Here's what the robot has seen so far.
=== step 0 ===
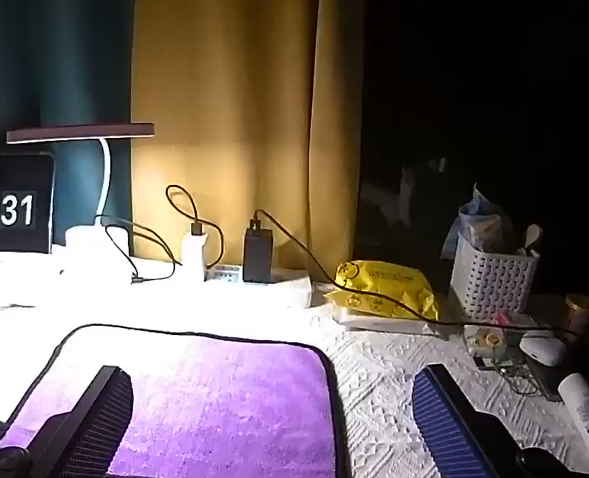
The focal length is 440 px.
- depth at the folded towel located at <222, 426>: 36 cm
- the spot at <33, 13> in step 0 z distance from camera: 53 cm
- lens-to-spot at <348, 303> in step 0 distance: 53 cm
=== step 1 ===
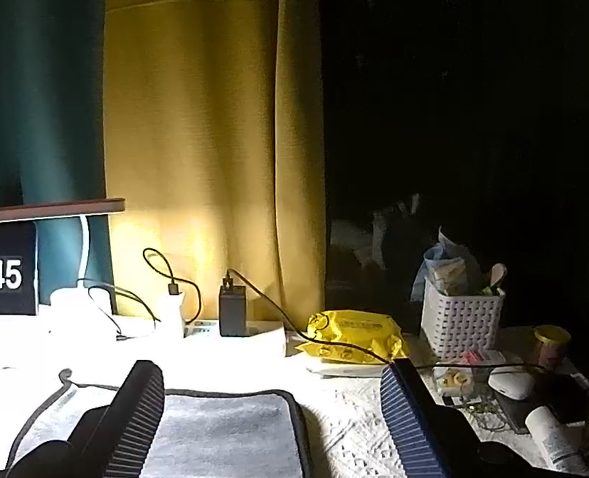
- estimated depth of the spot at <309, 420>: 47 cm
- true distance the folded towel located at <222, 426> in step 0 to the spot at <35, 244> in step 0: 43 cm
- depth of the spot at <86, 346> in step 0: 44 cm
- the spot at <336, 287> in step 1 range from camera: 70 cm
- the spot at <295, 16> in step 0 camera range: 53 cm
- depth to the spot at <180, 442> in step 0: 33 cm
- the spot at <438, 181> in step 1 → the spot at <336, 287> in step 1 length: 23 cm
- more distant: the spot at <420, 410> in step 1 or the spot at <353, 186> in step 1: the spot at <353, 186> in step 1
